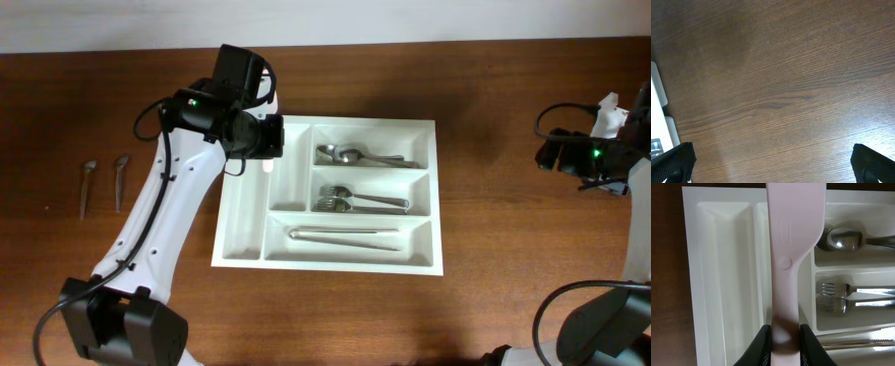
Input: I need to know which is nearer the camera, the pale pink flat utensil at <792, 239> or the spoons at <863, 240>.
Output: the pale pink flat utensil
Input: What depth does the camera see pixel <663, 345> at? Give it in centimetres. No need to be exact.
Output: 29 centimeters
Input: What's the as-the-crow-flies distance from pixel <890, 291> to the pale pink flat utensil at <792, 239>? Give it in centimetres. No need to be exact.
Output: 31 centimeters
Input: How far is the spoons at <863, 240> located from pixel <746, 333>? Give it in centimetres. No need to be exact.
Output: 27 centimeters
